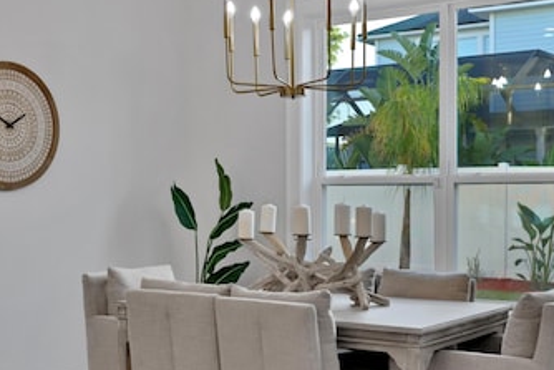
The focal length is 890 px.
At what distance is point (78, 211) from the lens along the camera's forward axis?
5.03 metres

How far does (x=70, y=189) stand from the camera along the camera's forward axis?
498 cm

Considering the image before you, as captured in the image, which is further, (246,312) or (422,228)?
(422,228)

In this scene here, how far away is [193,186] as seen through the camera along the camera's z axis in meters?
5.75

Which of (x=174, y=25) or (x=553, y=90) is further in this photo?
(x=174, y=25)

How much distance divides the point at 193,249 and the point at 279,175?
78 centimetres

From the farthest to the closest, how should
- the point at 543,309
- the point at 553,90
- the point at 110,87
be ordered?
the point at 110,87
the point at 553,90
the point at 543,309

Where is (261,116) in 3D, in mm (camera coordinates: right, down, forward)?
(-96, -415, 5459)

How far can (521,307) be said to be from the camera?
300 centimetres

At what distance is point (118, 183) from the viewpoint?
209 inches

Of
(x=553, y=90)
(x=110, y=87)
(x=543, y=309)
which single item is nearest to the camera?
(x=543, y=309)

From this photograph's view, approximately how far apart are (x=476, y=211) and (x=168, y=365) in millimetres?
2057

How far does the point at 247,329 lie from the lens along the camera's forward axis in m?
3.08

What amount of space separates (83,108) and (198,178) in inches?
38.1

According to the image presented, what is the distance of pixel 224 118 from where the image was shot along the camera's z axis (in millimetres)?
5615

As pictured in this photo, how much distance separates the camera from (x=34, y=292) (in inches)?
188

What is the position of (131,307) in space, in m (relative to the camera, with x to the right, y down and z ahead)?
(-0.56, 0.47, 3.42)

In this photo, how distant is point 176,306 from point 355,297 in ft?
2.53

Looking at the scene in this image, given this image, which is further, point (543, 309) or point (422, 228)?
point (422, 228)

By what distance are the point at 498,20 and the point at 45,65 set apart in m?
2.43

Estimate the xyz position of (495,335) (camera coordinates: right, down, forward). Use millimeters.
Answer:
(907, 628, 3686)

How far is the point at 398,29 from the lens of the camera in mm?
4998

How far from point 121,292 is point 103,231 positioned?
48.8 inches
